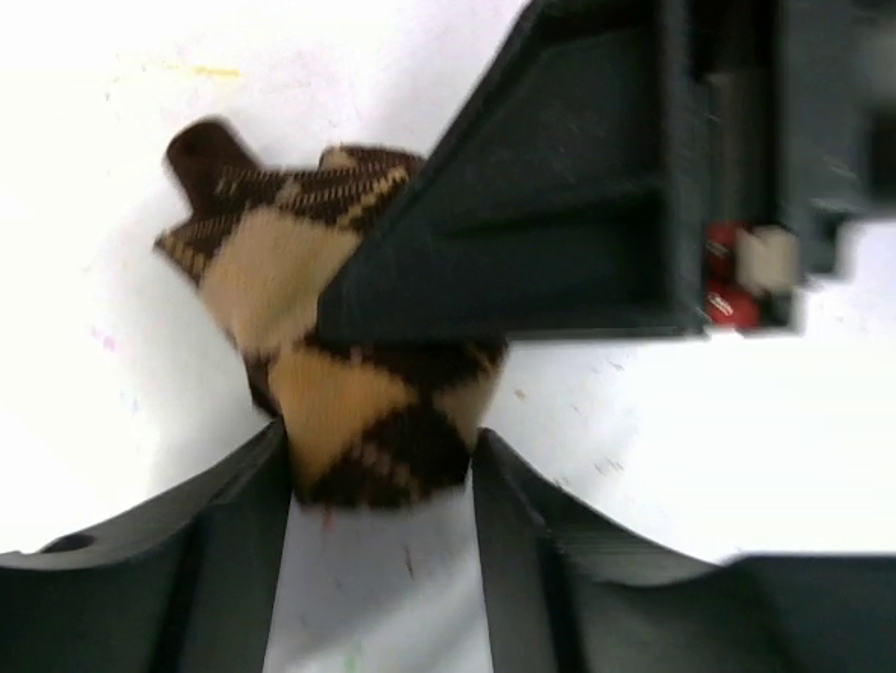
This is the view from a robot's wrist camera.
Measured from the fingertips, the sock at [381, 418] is 3 cm away.
